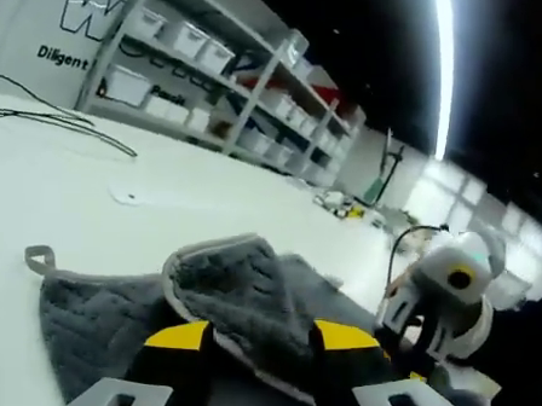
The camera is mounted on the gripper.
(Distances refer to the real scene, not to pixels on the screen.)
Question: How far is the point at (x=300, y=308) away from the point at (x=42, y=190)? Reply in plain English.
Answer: Going straight from the point at (x=300, y=308) to the point at (x=42, y=190) covers 31.8 centimeters.

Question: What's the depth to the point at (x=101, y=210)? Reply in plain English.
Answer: The image puts the point at (x=101, y=210) at a depth of 24.4 centimeters.

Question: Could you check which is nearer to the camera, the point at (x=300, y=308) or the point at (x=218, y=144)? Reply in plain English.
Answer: Comparing the point at (x=300, y=308) and the point at (x=218, y=144), the smaller distance from the camera belongs to the point at (x=300, y=308).

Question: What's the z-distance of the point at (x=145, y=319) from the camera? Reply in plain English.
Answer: By my estimate, the point at (x=145, y=319) is 14.5 centimeters from the camera.

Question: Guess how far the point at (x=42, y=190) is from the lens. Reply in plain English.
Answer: The distance from the camera to the point at (x=42, y=190) is 20.4 centimeters.

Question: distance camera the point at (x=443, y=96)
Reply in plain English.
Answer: Seen from the camera, the point at (x=443, y=96) lies at a depth of 257.3 centimeters.

